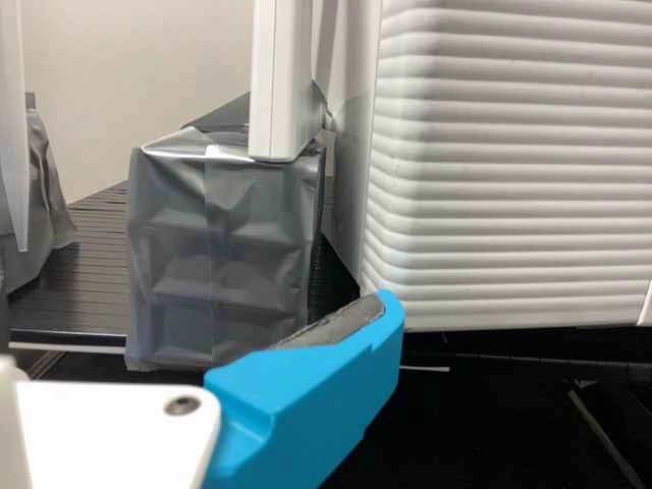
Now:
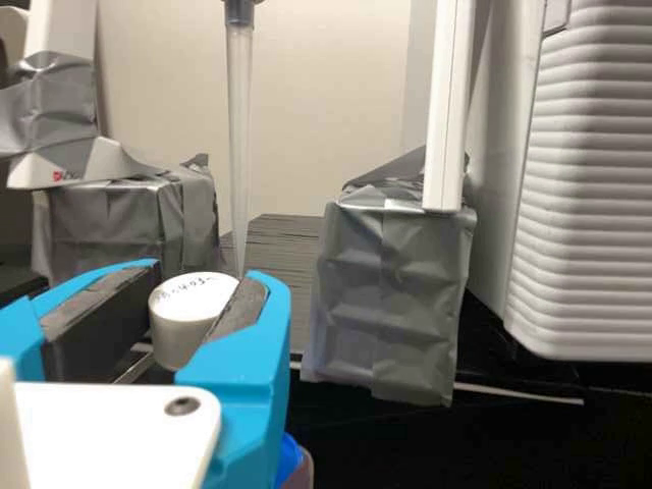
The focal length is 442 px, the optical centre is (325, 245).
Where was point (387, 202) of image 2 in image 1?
[210, 148]
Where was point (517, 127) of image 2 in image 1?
[370, 59]
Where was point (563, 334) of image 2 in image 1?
[411, 303]
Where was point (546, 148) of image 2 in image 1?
[390, 79]
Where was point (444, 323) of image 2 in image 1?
[290, 296]
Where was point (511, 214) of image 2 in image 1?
[365, 164]
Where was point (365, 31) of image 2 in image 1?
out of view
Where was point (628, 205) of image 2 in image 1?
[479, 150]
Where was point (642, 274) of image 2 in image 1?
[496, 232]
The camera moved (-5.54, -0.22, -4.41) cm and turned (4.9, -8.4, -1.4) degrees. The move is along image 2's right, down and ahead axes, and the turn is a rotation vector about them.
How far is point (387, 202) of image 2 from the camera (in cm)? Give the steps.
Match in image 1: (210, 148)
Lens distortion: small
With the camera's turn undone = (210, 148) rotated by (-4.9, 8.4, 1.4) degrees = (280, 187)
Parallax in x = 280 − 387 = -107 px
Pixels from centre = 280 − 325 = -45 px
Depth = (focal length × move right − pixels from centre × move ahead) ÷ parallax = (442 × (-5.54) − (-45) × (-4.41)) ÷ (-107) = (-2448.68 − 198.45) ÷ (-107) = -2647.13 ÷ (-107) = 24.7 cm
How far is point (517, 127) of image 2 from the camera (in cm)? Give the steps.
Match in image 1: (370, 59)
Lens distortion: small
With the camera's turn undone = (370, 59) rotated by (-4.9, 8.4, 1.4) degrees = (439, 100)
Parallax in x = 439 − 517 = -78 px
Pixels from centre = 439 − 325 = 114 px
Depth = (focal length × move right − pixels from centre × move ahead) ÷ parallax = (442 × (-5.54) − 114 × (-4.41)) ÷ (-78) = (-2448.68 − (-502.74)) ÷ (-78) = -1945.94 ÷ (-78) = 24.9 cm
